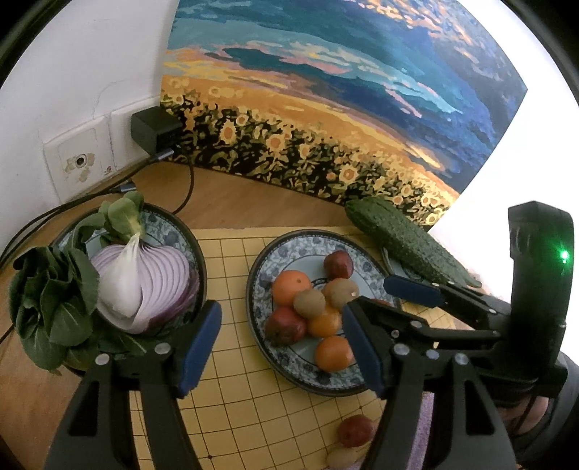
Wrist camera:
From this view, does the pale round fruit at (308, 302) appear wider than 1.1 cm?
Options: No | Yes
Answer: Yes
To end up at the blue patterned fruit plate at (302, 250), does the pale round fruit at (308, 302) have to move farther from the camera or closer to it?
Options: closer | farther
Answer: farther
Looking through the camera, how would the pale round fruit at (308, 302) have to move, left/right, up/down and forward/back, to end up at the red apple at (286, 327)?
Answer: left 1.6 cm, down 1.8 cm, back 0.1 cm
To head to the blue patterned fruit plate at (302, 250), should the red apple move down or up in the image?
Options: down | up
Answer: up
